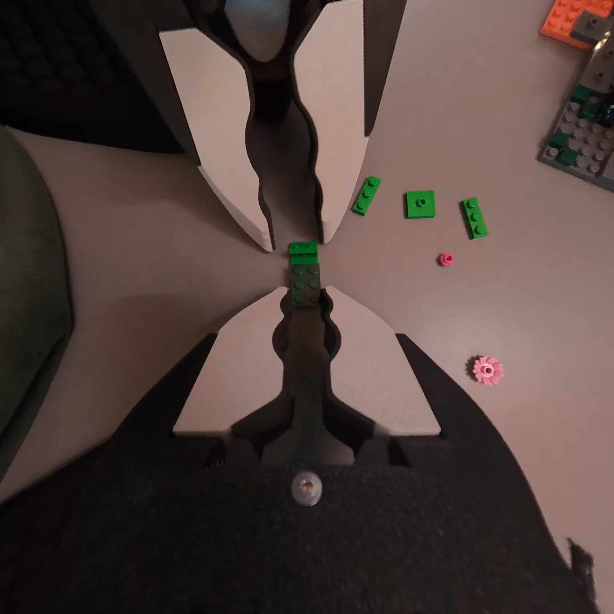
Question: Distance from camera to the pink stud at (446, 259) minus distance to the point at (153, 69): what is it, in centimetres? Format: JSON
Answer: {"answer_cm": 6.0}

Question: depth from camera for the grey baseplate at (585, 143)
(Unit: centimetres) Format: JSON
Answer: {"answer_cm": 15.3}

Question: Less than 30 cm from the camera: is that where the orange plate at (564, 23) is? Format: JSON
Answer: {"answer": true}

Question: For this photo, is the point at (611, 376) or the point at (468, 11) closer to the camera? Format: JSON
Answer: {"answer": "point at (611, 376)"}

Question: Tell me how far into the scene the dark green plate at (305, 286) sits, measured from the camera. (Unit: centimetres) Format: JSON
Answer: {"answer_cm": 14.7}

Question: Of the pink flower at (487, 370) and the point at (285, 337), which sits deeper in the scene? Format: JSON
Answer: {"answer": "pink flower at (487, 370)"}

